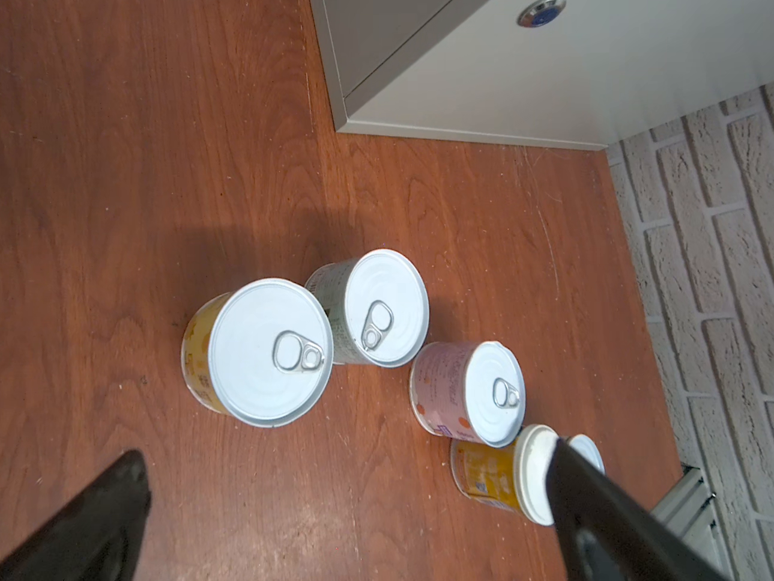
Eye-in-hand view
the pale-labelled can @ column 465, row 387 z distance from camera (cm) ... 30.5
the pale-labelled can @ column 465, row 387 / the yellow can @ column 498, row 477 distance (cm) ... 8.0
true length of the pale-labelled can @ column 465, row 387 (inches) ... 3.8
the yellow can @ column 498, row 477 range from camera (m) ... 0.321
